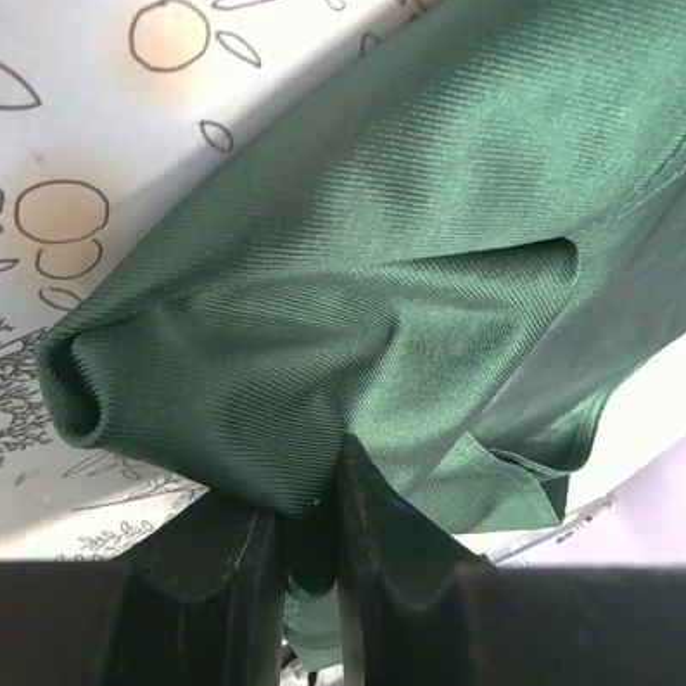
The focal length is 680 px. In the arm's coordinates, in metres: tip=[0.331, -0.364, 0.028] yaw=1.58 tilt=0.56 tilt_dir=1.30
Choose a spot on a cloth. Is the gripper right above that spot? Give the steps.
Cloth: pixel (427, 272)
Going straight down, the gripper lands at: (295, 419)
Gap right in the picture ~ 0.023 m
Gap up in the picture ~ 0.045 m
Picture right, in the arm's axes = (cos(yaw), sin(yaw)) = (cos(1.58), sin(1.58)) = (-0.009, 1.000)
Picture up, in the arm's axes = (-sin(yaw), cos(yaw)) = (-1.000, -0.009)
Move = gap right * picture right + gap up * picture up = 0.023 * (-0.009, 1.000) + 0.045 * (-1.000, -0.009) = (-0.045, 0.023) m
Target = tip + move = (0.331, -0.364) + (-0.045, 0.023) = (0.286, -0.341) m
Length of the move = sqrt((-0.045)**2 + 0.023**2) = 0.051 m
Lined up (within 0.02 m)? 0.051 >= 0.02, so no
